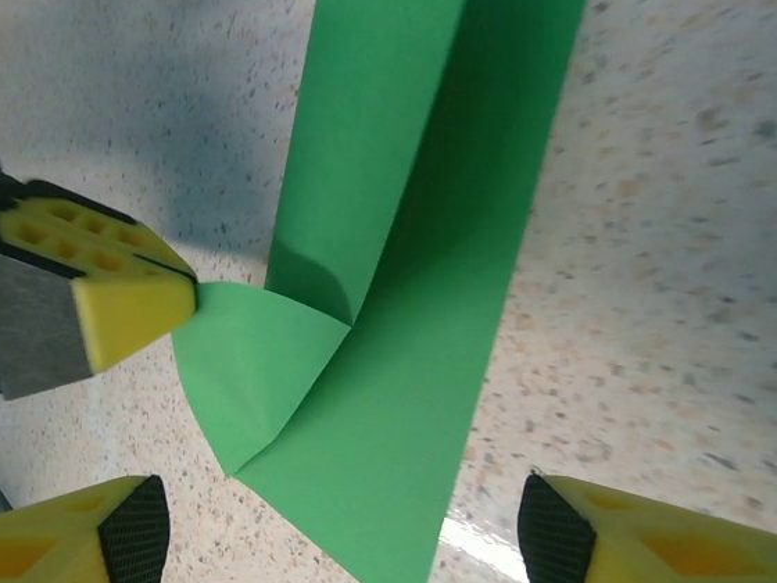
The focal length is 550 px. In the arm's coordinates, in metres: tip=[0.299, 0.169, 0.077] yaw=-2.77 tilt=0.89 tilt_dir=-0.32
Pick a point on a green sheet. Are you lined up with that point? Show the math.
Green sheet: at (375, 437)
Going straight down, the gripper lands at: (524, 441)
Error right in the picture ≈ -0.052 m
Error up in the picture ≈ -0.006 m
Picture right, in the arm's axes = (cos(yaw), sin(yaw)) = (cos(-2.77), sin(-2.77)) = (-0.932, -0.363)
Picture up, in the arm's axes = (-sin(yaw), cos(yaw)) = (0.363, -0.932)
Move = error right × picture right + error up × picture up = -0.052 × (-0.932, -0.363) + (-0.006) × (0.363, -0.932) = (0.046, 0.024) m
Target = tip + move = (0.299, 0.169) + (0.046, 0.024) = (0.345, 0.193) m
Distance to move = √(0.046² + 0.024²) = 0.052 m
Lined up (within 0.02 m)? 0.052 ≥ 0.02, so no
